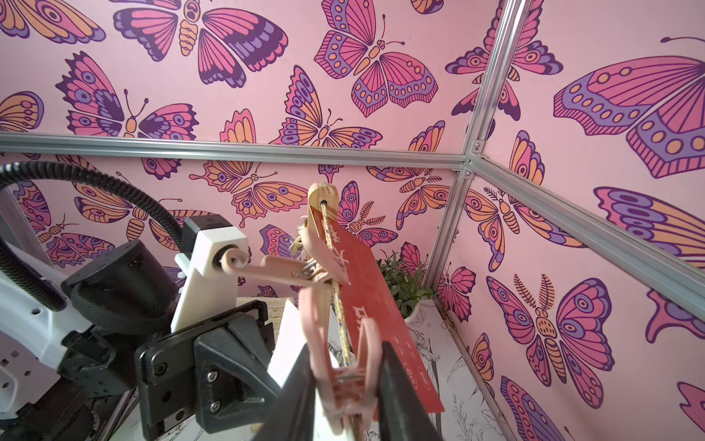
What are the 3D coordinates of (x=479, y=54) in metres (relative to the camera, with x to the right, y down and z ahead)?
(0.278, -0.314, 0.516)

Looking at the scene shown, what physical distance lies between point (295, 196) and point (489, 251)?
467 mm

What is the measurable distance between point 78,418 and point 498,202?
0.836 m

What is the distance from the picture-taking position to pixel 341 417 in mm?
83

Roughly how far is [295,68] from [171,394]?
49.8cm

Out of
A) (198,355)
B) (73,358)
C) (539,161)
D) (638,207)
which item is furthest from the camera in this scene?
(539,161)

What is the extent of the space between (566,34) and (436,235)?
46.5 cm

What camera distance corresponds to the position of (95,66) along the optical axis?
44.4cm

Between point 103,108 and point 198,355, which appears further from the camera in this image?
point 103,108

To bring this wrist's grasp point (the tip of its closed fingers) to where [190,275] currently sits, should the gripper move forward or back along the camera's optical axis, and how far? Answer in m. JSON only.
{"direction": "forward", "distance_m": 0.079}

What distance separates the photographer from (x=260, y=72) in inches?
18.99

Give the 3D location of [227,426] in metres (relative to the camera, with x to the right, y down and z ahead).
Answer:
(-0.084, 0.140, 0.176)

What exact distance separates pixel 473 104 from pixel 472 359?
1.862 ft

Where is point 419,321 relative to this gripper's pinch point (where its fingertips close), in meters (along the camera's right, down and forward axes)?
(0.198, 0.216, 0.580)

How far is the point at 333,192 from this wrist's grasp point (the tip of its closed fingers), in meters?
0.138

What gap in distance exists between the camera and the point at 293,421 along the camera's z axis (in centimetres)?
6.2

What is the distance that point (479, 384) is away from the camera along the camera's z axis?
545 millimetres

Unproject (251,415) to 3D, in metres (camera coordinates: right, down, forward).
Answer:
(-0.065, 0.128, 0.170)

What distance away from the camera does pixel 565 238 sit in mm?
397

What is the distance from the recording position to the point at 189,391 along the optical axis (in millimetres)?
182

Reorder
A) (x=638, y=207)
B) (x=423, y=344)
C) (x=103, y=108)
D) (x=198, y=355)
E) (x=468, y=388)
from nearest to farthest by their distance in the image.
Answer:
(x=198, y=355) < (x=638, y=207) < (x=103, y=108) < (x=468, y=388) < (x=423, y=344)

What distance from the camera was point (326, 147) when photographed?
22.00 inches

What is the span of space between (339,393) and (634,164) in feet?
1.482

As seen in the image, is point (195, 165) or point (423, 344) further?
point (423, 344)

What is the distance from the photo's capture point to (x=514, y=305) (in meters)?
0.493

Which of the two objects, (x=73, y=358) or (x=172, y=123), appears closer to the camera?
(x=73, y=358)

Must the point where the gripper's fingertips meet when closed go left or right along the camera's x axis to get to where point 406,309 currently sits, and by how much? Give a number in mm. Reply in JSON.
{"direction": "right", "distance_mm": 119}
